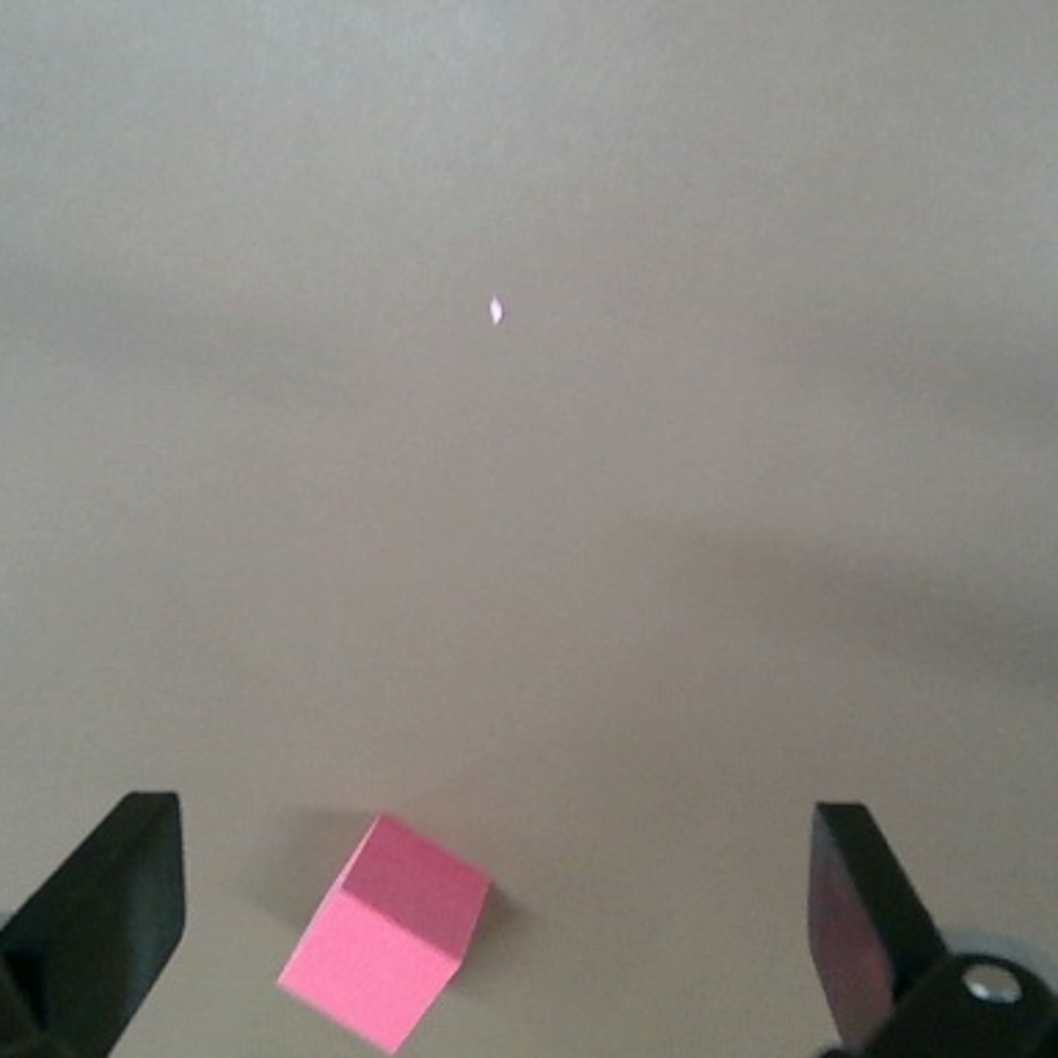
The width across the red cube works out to 2.4 inches.
